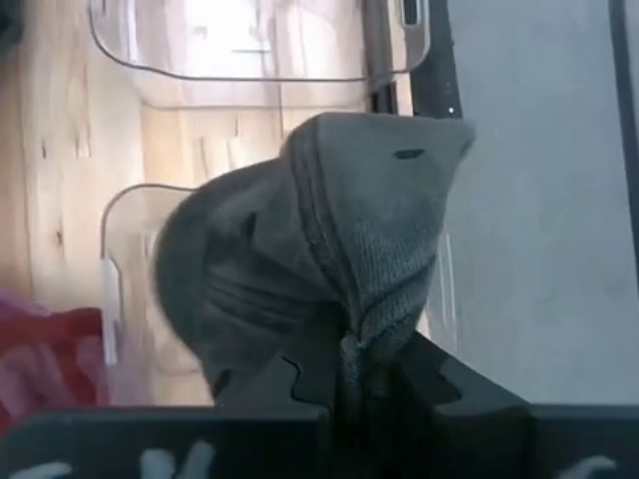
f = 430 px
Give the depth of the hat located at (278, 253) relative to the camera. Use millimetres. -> 111 mm
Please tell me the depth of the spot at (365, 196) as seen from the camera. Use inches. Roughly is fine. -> 4 in
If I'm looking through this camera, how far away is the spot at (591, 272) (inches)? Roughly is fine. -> 62 in
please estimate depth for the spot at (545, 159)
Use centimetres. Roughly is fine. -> 155 cm
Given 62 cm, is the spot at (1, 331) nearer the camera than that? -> yes
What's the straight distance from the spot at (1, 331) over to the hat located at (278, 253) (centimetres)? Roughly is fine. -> 34 cm
